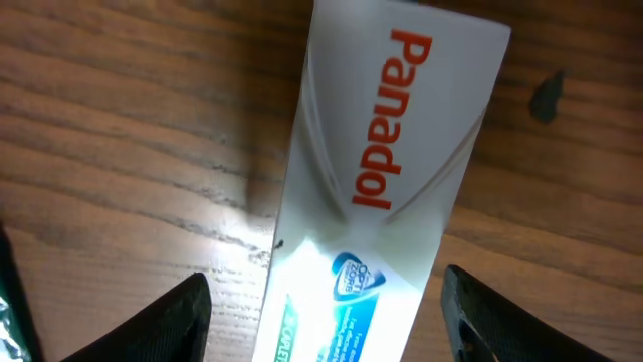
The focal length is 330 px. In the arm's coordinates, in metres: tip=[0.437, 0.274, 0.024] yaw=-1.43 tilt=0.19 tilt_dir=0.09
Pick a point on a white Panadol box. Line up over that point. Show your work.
White Panadol box: at (391, 172)
Spot straight below the gripper: (317, 285)
Offset right in the picture ≈ 0.020 m
Offset up in the picture ≈ 0.037 m
Picture right, in the arm's axes = (cos(yaw), sin(yaw)) = (cos(-1.43), sin(-1.43)) = (0.140, -0.990)
Picture up, in the arm's axes = (-sin(yaw), cos(yaw)) = (0.990, 0.140)
Move = offset right × picture right + offset up × picture up = 0.020 × (0.140, -0.990) + 0.037 × (0.990, 0.140) = (0.039, -0.015) m
Target = tip + move = (0.437, 0.274) + (0.039, -0.015) = (0.476, 0.259) m
Distance to move = √(0.039² + (-0.015)²) = 0.042 m
Lined up already (within 0.02 m)? 0.042 ≥ 0.02, so no
